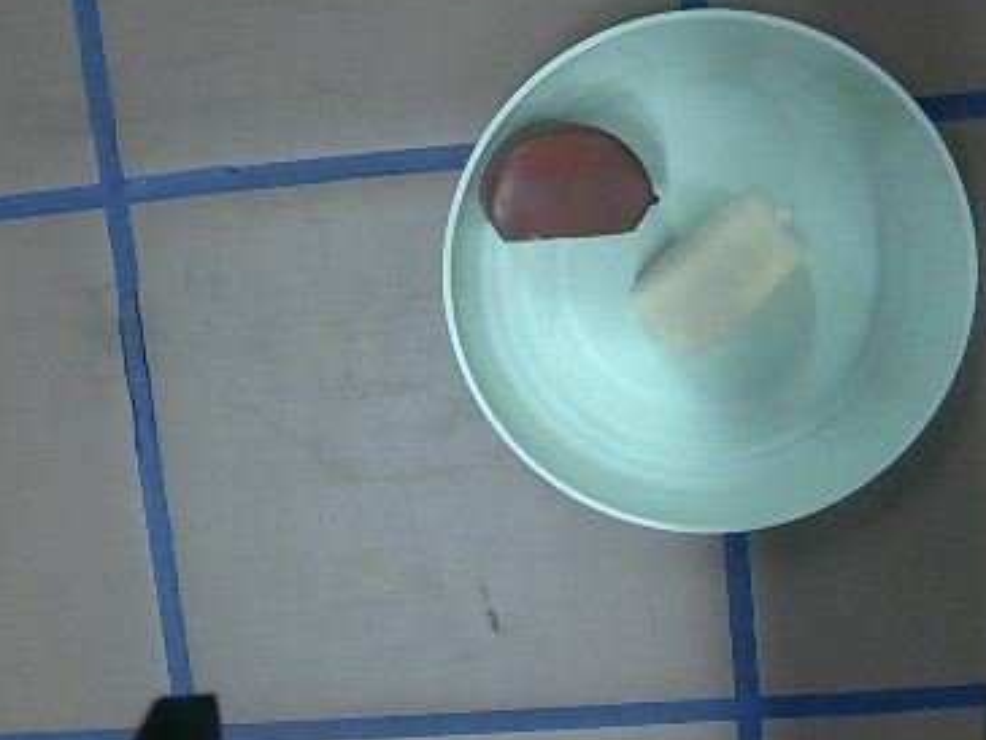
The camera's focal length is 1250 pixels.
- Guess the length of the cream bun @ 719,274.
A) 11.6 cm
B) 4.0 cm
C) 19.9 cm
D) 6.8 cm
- D
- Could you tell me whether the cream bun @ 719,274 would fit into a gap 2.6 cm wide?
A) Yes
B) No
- B
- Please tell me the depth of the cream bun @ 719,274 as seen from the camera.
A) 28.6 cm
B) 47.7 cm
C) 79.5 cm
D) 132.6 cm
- B
